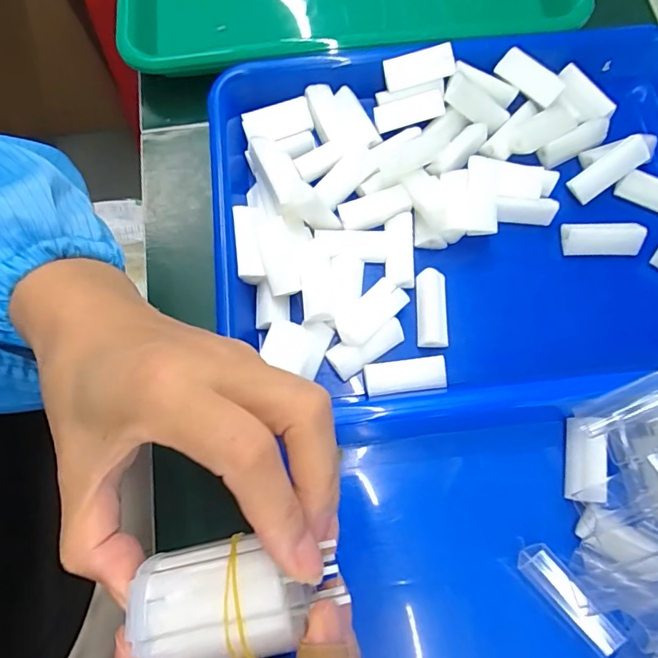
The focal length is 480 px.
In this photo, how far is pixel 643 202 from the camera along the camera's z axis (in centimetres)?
31.3

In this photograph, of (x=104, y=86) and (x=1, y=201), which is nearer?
(x=1, y=201)

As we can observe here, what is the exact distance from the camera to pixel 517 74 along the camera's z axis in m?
0.325

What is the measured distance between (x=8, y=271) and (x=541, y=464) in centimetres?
28.8

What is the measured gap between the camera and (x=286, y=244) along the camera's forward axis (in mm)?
287

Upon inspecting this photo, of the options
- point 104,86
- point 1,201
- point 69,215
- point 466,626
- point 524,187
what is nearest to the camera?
point 1,201

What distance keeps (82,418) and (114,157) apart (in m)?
1.340

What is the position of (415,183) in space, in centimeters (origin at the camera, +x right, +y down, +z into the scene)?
(5.6, -9.4, 30.8)

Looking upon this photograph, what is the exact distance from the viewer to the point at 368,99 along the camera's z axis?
342mm

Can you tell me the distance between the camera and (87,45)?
1.009 m

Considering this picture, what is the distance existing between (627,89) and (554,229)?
0.446ft

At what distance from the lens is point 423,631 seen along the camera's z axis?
25.7cm

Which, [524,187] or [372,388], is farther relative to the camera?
[524,187]

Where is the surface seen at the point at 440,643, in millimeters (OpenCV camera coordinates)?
(60, 167, 255)

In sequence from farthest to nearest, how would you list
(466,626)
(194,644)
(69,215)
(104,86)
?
(104,86) → (466,626) → (69,215) → (194,644)

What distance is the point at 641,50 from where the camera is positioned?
331 mm

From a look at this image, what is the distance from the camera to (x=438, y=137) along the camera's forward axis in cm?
32.3

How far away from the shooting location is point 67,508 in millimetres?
172

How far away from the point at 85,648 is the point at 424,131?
0.395m

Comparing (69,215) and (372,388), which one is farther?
(372,388)

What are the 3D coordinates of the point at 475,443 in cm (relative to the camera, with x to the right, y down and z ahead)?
(8.5, 6.6, 27.9)

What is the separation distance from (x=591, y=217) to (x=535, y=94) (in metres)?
0.092

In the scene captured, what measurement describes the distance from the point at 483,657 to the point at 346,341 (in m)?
0.183
